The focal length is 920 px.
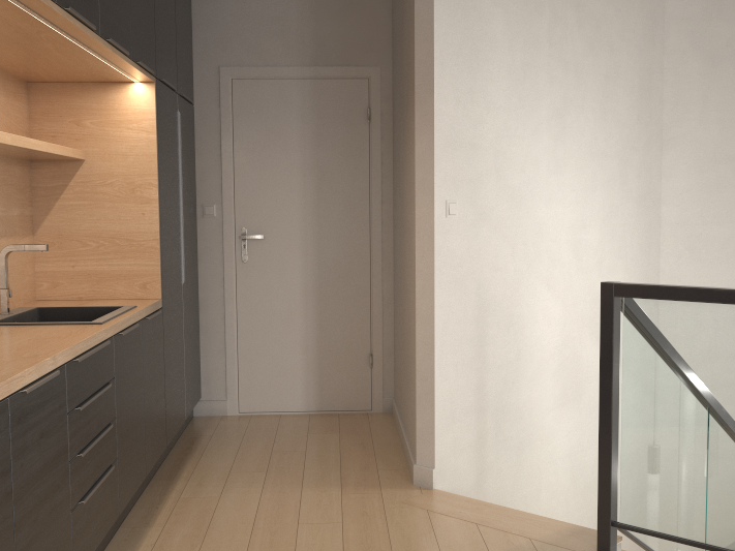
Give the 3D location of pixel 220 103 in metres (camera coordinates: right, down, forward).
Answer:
(-0.88, -1.03, 5.55)

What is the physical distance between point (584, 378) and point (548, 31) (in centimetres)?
189

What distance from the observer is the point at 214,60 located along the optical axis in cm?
554

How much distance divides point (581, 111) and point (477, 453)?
6.34 ft

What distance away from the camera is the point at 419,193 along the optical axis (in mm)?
4114

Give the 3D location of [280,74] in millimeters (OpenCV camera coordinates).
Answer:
(-523, -1209, 5553)

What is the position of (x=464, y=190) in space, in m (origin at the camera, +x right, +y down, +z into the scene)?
(0.45, -0.39, 4.22)

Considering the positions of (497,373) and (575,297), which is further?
(575,297)

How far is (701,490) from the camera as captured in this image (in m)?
3.12

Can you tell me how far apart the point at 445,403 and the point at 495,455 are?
0.52 metres

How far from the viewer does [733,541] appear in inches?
120

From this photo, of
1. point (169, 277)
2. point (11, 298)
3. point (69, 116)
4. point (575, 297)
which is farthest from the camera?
point (575, 297)

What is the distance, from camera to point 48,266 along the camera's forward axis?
4.38 m

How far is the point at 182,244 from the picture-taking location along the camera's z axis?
5010mm

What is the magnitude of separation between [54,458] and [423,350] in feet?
6.18

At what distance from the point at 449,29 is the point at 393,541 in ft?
7.23

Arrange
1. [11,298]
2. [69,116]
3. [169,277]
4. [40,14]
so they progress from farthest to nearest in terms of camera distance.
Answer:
[169,277] > [69,116] > [11,298] > [40,14]

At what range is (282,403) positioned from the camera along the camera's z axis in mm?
5705

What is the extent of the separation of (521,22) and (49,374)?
2.92 m

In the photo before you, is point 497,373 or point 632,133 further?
point 632,133

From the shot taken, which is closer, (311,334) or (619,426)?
(619,426)

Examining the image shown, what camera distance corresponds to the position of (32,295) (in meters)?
4.33

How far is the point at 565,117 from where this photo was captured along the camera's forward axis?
483 cm
